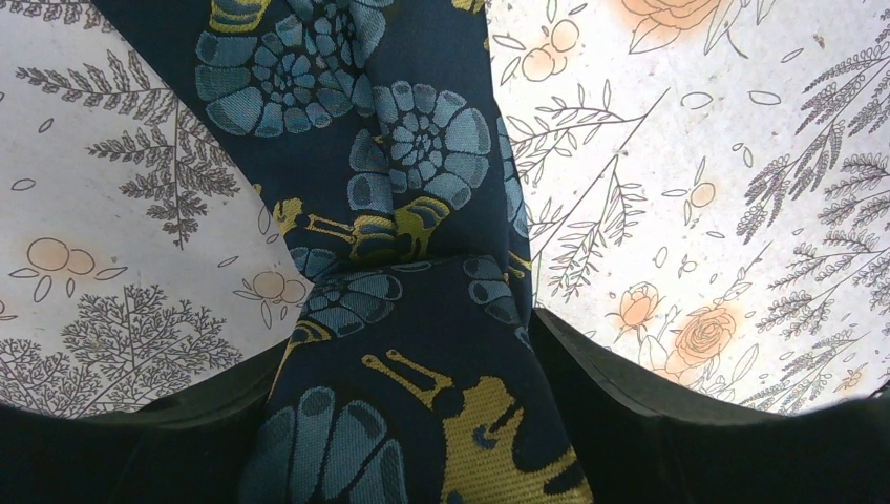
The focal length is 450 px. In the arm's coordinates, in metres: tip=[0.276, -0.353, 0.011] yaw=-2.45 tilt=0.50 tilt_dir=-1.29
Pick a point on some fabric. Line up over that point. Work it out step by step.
Fabric: at (351, 114)
Going straight down, the gripper lands at: (435, 301)
Gap right in the image ~ -0.024 m
Gap up in the image ~ 0.063 m
Image right, in the arm's axes = (cos(yaw), sin(yaw)) = (cos(-2.45), sin(-2.45)) = (-0.770, -0.638)
Image up, in the arm's axes = (-sin(yaw), cos(yaw)) = (0.638, -0.770)
Move = gap right * image right + gap up * image up = -0.024 * (-0.770, -0.638) + 0.063 * (0.638, -0.770) = (0.059, -0.033) m
New position = tip + move = (0.276, -0.353) + (0.059, -0.033) = (0.335, -0.386) m
Distance to move = sqrt(0.059**2 + (-0.033)**2) = 0.068 m
Already lined up (within 0.02 m)? 0.068 >= 0.02, so no
